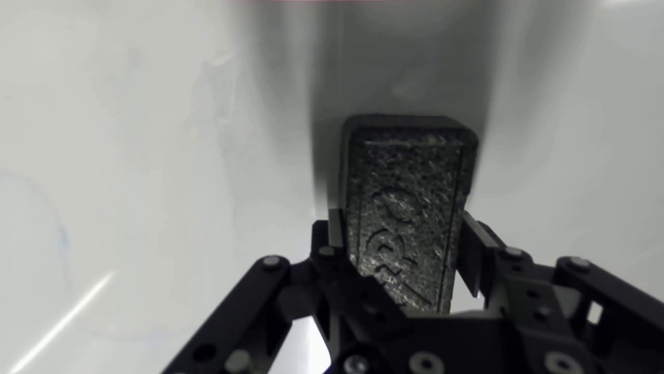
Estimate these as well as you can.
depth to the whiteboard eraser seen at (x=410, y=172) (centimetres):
13.5
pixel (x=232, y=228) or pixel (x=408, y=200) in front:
pixel (x=408, y=200)
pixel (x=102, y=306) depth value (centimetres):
18.4
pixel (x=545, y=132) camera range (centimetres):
15.4
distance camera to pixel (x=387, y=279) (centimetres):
14.8
